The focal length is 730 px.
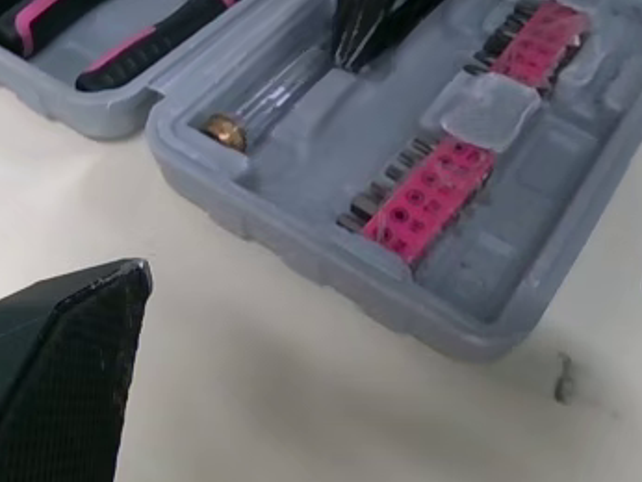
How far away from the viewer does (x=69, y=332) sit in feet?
0.249

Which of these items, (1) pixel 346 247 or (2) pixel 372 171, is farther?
(2) pixel 372 171

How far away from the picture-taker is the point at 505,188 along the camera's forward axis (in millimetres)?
213

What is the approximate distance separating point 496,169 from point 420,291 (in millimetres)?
55

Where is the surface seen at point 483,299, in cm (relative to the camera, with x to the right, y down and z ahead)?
(4.3, 1.5, 19.2)

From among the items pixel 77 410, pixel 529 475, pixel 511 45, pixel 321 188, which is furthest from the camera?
pixel 511 45

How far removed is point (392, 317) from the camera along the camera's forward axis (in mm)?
187

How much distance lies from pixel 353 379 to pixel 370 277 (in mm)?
26

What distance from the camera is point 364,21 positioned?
224 millimetres

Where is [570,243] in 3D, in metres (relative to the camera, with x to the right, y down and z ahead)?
(0.064, 0.001, 0.187)

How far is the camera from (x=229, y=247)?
203mm

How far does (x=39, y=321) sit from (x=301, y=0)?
189 millimetres

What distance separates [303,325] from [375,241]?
2.9cm

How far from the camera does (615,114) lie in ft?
0.752

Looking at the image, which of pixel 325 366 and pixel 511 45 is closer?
pixel 325 366

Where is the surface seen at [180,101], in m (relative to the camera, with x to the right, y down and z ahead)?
(-0.040, -0.041, 0.211)

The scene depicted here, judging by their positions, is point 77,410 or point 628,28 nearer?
point 77,410

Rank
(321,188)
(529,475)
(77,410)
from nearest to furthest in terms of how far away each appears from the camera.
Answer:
(77,410)
(529,475)
(321,188)

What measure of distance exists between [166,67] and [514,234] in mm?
113

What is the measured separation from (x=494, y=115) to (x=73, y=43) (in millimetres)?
137

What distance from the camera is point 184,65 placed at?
0.730ft

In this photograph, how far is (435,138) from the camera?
8.53 inches

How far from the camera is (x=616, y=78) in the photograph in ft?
0.781
